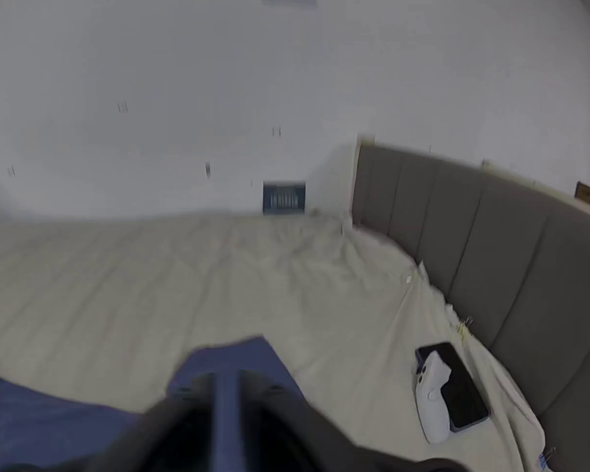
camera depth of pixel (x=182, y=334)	41 cm
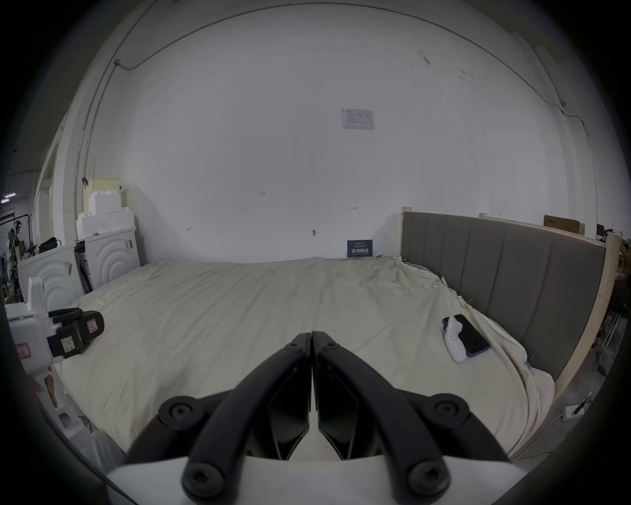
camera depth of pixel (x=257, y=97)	100 cm
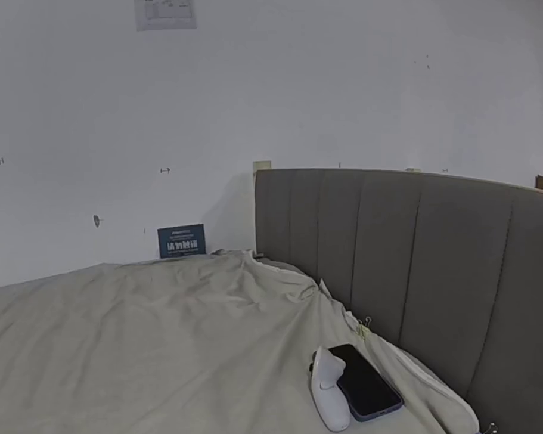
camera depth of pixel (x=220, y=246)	132 cm
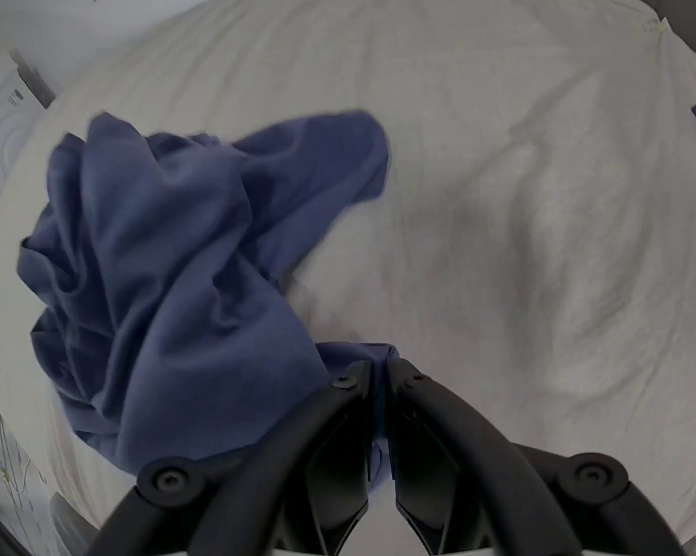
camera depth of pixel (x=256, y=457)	6 cm
